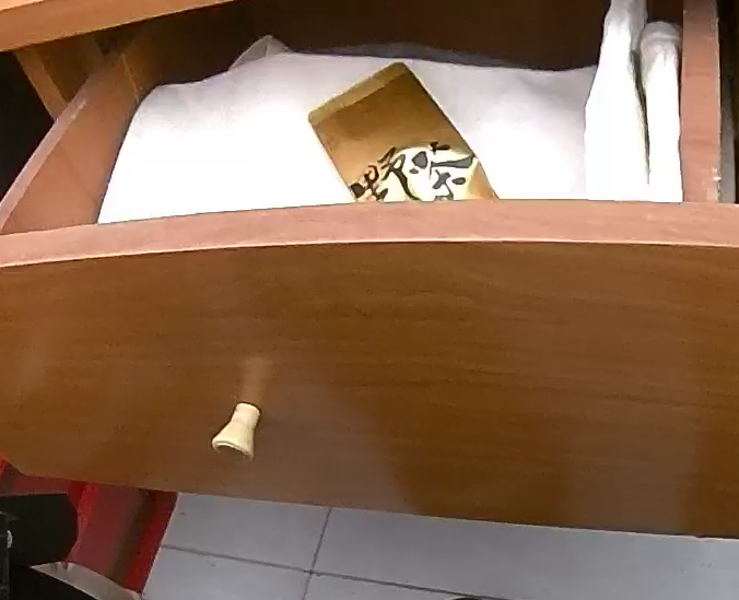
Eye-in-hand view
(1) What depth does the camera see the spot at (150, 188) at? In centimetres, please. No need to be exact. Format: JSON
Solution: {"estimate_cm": 41}
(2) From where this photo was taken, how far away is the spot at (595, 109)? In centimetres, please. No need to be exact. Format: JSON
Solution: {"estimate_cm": 28}
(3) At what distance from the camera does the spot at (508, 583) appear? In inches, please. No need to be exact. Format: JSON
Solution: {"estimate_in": 22}
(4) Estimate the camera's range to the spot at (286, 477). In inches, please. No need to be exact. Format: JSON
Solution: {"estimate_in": 12}
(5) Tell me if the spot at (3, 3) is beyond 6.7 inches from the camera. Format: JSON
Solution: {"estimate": true}
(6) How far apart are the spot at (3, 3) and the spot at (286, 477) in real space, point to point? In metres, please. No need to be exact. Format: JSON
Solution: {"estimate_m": 0.26}
